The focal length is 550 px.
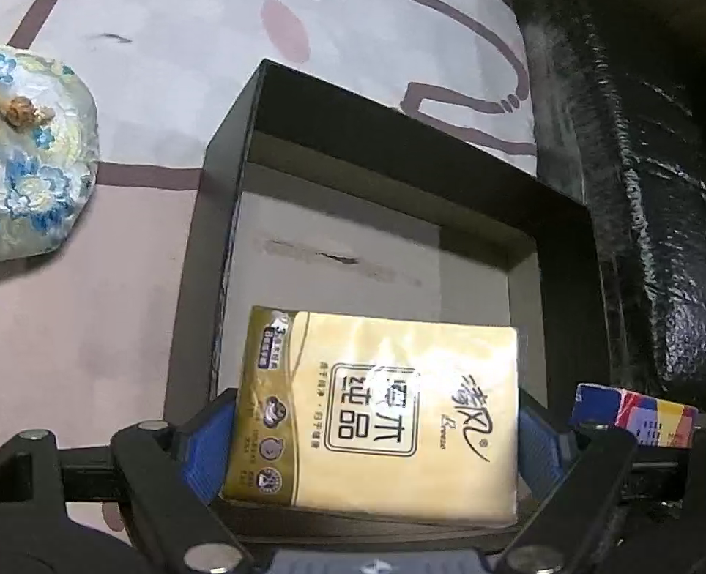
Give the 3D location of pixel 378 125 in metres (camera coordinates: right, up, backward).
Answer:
(0.011, 0.069, -0.228)

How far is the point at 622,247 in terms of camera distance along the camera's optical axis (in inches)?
12.54

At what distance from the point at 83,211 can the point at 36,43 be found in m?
0.092

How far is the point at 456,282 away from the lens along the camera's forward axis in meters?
0.302

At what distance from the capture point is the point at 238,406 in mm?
131

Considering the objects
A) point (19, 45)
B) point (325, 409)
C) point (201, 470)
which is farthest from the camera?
point (19, 45)

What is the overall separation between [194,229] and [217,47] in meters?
0.110

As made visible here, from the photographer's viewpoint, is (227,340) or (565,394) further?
(565,394)

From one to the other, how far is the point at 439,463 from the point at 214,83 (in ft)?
0.712

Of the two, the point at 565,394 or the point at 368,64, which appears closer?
the point at 565,394

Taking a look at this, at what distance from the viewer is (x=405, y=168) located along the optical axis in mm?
258

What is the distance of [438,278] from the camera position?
296 mm

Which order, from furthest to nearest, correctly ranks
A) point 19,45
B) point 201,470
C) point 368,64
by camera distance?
point 368,64 > point 19,45 > point 201,470

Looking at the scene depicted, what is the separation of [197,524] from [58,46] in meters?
0.239

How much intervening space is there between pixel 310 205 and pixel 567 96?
9.06 inches

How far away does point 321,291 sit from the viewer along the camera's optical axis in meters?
0.256

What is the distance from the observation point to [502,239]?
0.320m

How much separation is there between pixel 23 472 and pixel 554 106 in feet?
1.319

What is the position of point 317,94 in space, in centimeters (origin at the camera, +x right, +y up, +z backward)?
(-1.5, 7.7, -21.0)

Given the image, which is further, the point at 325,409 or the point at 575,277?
the point at 575,277

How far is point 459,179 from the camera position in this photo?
0.872 ft

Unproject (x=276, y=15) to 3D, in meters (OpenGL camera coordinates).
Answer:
(-0.046, 0.159, -0.290)

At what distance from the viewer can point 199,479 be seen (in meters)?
0.107
